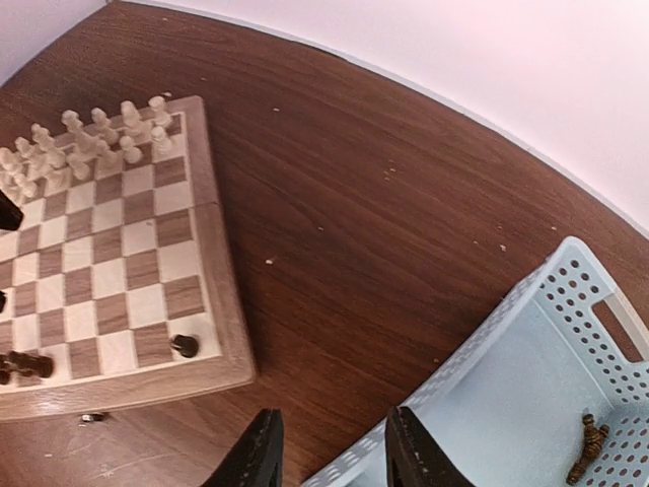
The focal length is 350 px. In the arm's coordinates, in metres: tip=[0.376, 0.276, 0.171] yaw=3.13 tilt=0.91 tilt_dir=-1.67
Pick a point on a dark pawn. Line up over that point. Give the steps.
Dark pawn: pixel (186, 345)
Spot straight below the gripper: (311, 416)
Error right in the picture ≈ -0.087 m
Error up in the picture ≈ 0.043 m
Picture right, in the arm's axes = (cos(yaw), sin(yaw)) = (cos(3.13), sin(3.13)) = (-1.000, 0.012)
Picture up, in the arm's axes = (-sin(yaw), cos(yaw)) = (-0.012, -1.000)
Move = error right × picture right + error up × picture up = -0.087 × (-1.000, 0.012) + 0.043 × (-0.012, -1.000) = (0.086, -0.044) m
New position = tip + move = (0.376, 0.276) + (0.086, -0.044) = (0.462, 0.232) m
Distance to move = √(0.086² + (-0.044)²) = 0.097 m
Lined up before moving (within 0.02 m)? 0.097 ≥ 0.02, so no
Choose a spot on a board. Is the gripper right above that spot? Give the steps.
Board: pixel (116, 266)
Spot straight below the gripper: (311, 416)
Error right in the picture ≈ -0.158 m
Error up in the picture ≈ 0.099 m
Picture right, in the arm's axes = (cos(yaw), sin(yaw)) = (cos(3.13), sin(3.13)) = (-1.000, 0.012)
Picture up, in the arm's axes = (-sin(yaw), cos(yaw)) = (-0.012, -1.000)
Move = error right × picture right + error up × picture up = -0.158 × (-1.000, 0.012) + 0.099 × (-0.012, -1.000) = (0.157, -0.101) m
New position = tip + move = (0.376, 0.276) + (0.157, -0.101) = (0.533, 0.175) m
Distance to move = √(0.157² + (-0.101)²) = 0.187 m
Lined up (within 0.02 m)? 0.187 ≥ 0.02, so no
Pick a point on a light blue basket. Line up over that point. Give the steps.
Light blue basket: pixel (505, 403)
Spot straight below the gripper: (311, 416)
Error right in the picture ≈ 0.165 m
Error up in the picture ≈ -0.003 m
Picture right, in the arm's axes = (cos(yaw), sin(yaw)) = (cos(3.13), sin(3.13)) = (-1.000, 0.012)
Picture up, in the arm's axes = (-sin(yaw), cos(yaw)) = (-0.012, -1.000)
Move = error right × picture right + error up × picture up = 0.165 × (-1.000, 0.012) + (-0.003) × (-0.012, -1.000) = (-0.165, 0.005) m
New position = tip + move = (0.376, 0.276) + (-0.165, 0.005) = (0.211, 0.281) m
Distance to move = √((-0.165)² + 0.005²) = 0.165 m
Lined up before moving (within 0.02 m)? 0.165 ≥ 0.02, so no
